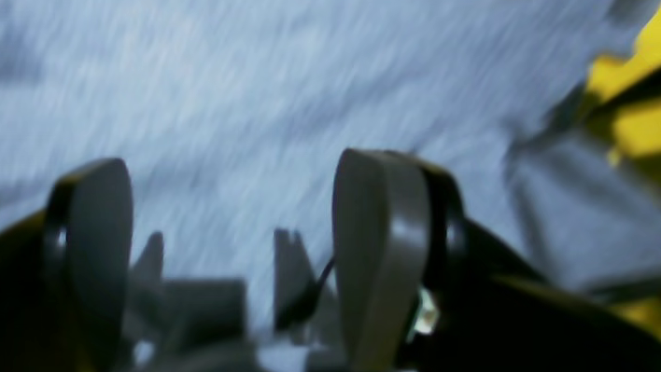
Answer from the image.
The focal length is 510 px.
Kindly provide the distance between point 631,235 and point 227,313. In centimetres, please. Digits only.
21.3
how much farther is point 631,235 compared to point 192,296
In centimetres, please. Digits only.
8.1
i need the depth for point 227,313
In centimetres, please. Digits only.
20.8
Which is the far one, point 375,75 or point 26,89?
point 375,75
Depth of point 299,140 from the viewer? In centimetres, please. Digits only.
24.6
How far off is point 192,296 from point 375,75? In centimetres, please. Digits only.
14.4
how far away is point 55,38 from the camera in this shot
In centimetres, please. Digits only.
22.5
